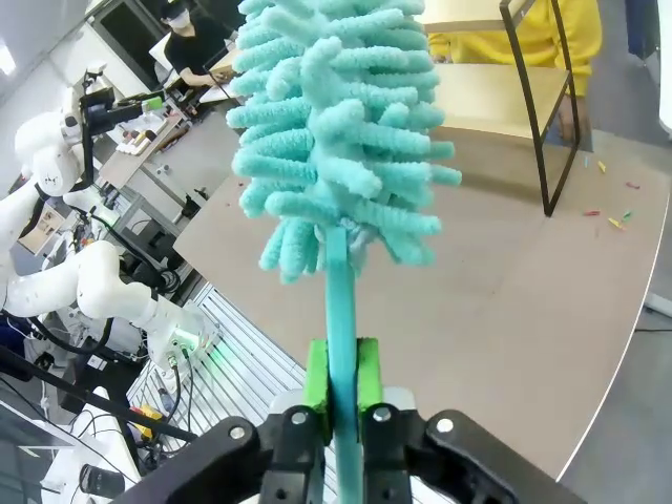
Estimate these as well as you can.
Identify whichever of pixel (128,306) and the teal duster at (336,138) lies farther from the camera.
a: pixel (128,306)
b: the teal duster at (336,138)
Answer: a: pixel (128,306)
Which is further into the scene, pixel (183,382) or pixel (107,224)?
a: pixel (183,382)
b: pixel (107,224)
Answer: b: pixel (107,224)
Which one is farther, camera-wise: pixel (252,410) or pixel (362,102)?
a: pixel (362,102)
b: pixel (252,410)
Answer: b: pixel (252,410)
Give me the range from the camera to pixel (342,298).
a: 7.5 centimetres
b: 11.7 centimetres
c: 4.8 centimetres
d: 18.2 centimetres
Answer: b: 11.7 centimetres
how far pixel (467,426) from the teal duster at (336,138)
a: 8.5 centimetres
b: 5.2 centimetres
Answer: a: 8.5 centimetres
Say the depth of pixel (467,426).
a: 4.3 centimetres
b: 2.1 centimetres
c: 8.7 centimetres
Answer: c: 8.7 centimetres
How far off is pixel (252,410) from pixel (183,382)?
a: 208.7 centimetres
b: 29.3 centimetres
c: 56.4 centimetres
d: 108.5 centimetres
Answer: b: 29.3 centimetres
